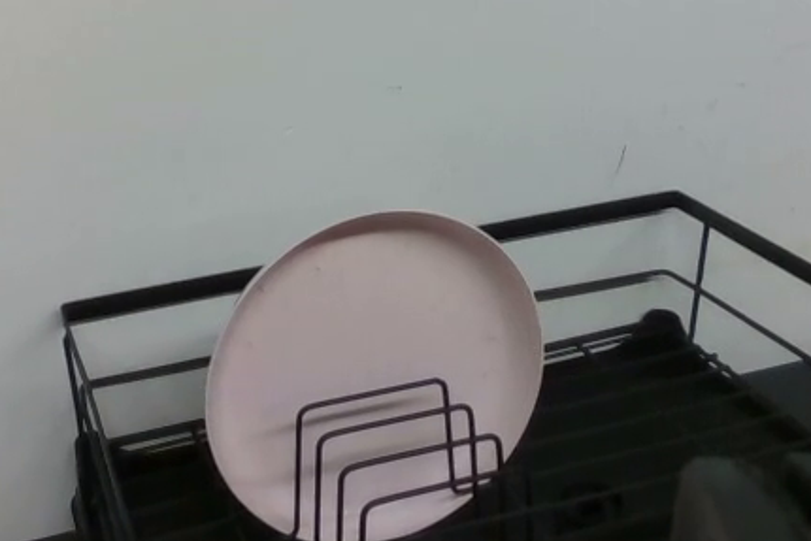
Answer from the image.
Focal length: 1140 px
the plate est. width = 20.1 centimetres
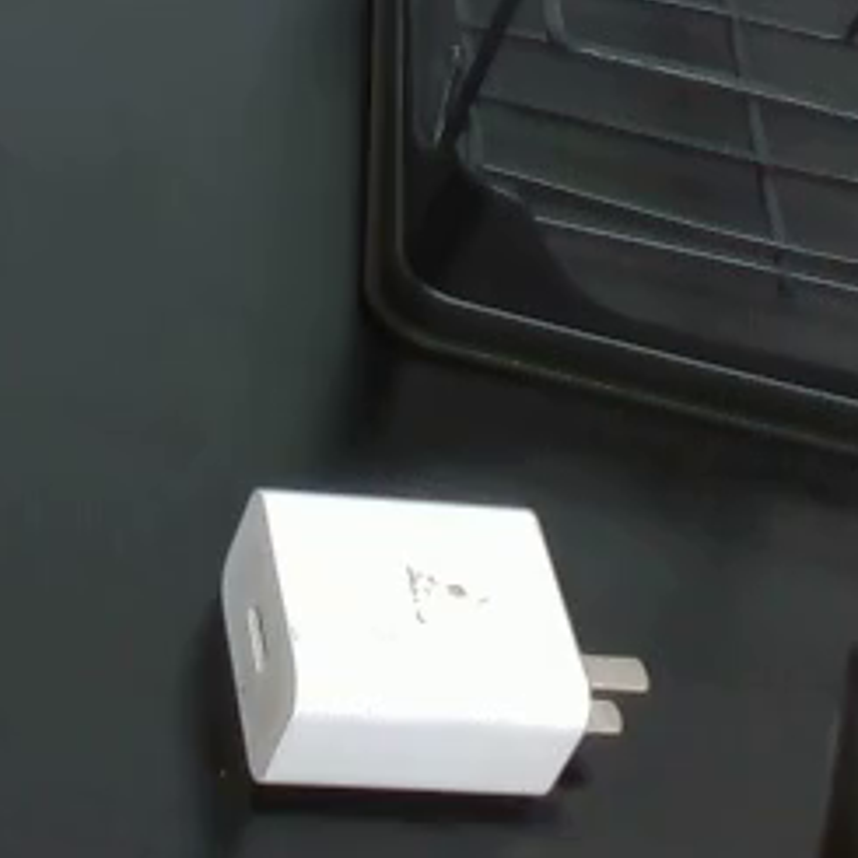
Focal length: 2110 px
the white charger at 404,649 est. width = 6.0 centimetres
